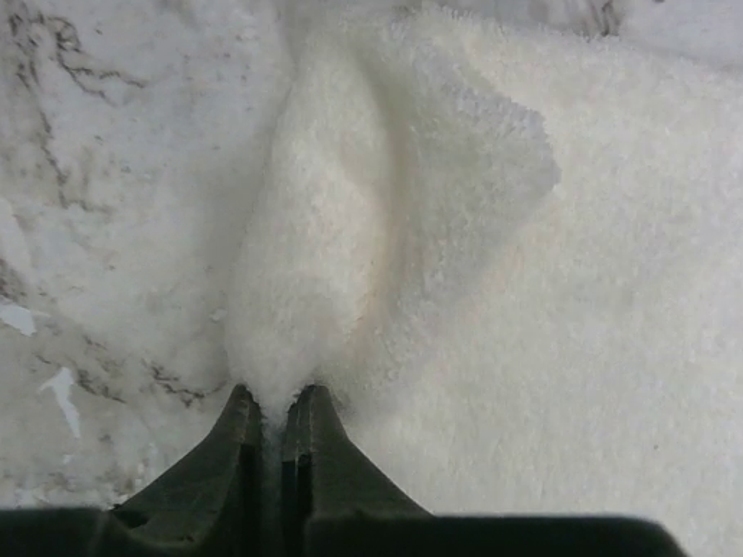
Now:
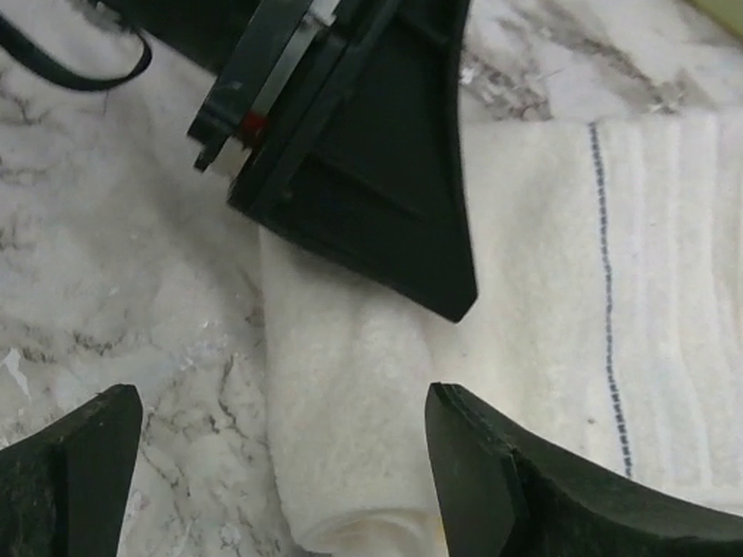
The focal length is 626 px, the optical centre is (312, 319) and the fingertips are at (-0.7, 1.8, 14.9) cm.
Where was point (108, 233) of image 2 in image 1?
[228, 217]
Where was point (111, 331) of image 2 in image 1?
[207, 374]
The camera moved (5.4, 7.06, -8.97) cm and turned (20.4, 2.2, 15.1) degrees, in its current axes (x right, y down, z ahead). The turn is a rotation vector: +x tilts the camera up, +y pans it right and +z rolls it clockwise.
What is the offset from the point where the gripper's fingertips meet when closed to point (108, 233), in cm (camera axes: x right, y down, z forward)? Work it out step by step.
Same point in image 1: (228, 217)
Lens distortion: small
Corrected for the turn = (228, 217) rotated by (-20.4, -2.2, -15.1) degrees = (208, 469)
Disparity in y = 469 - 233 = 236 px
Pixels from centre = 469 - 319 = 150 px
Depth = (focal length * move down - pixels from centre * move ahead) / disparity = (626 * 7.06 - 150 * (-8.97)) / 236 = (4419.56 - (-1345.5)) / 236 = 5765.06 / 236 = 24.4 cm
Right of the camera = (x - centre x) * depth / focal length = (108 - 312) * 24.4 / 626 = -8.0 cm
Down from the camera = (y - centre y) * depth / focal length = (233 - 319) * 24.4 / 626 = -3.4 cm
From the fingertips = (right, down, depth) - fingertips = (-8.0, -3.4, 24.4) - (-0.7, 1.8, 14.9) = (-7.3, -5.2, 9.5) cm
Would the fingertips close on that exact spot? no
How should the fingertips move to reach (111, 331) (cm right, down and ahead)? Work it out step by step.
Same point in image 1: (207, 374)
Lens distortion: small
Corrected for the turn = (207, 374) rotated by (-20.4, -2.2, -15.1) degrees = (221, 649)
Disparity in y = 649 - 331 = 318 px
Pixels from centre = 649 - 319 = 330 px
Depth = (focal length * move down - pixels from centre * move ahead) / disparity = (626 * 7.06 - 330 * (-8.97)) / 318 = (4419.56 - (-2960.1)) / 318 = 7379.66 / 318 = 23.2 cm
Right of the camera = (x - centre x) * depth / focal length = (111 - 312) * 23.2 / 626 = -7.4 cm
Down from the camera = (y - centre y) * depth / focal length = (331 - 319) * 23.2 / 626 = 0.4 cm
From the fingertips = (right, down, depth) - fingertips = (-7.4, 0.4, 23.2) - (-0.7, 1.8, 14.9) = (-6.7, -1.4, 8.3) cm
Would the fingertips close on that exact spot? no
